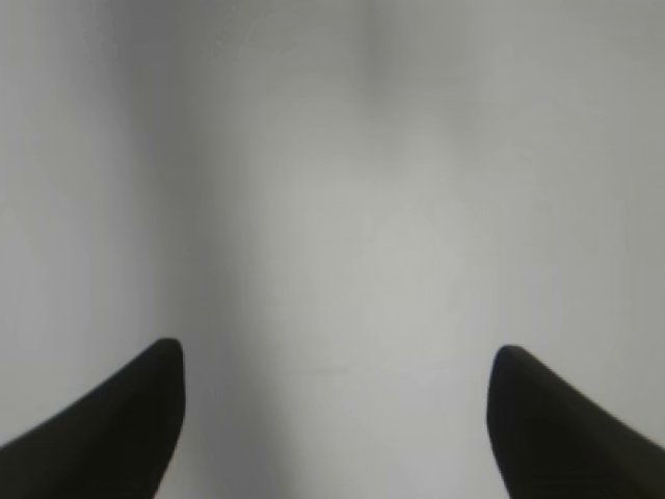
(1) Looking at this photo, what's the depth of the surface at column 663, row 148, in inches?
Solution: roughly 9.0 in
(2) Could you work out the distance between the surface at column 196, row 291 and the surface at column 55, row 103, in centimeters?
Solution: roughly 10.6 cm
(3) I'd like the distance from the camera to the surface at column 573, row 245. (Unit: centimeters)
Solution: roughly 23.9 cm
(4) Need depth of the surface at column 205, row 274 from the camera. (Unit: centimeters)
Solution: roughly 24.8 cm
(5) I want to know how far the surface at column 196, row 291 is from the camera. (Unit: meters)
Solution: roughly 0.250 m
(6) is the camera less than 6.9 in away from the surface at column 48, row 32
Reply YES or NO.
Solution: NO
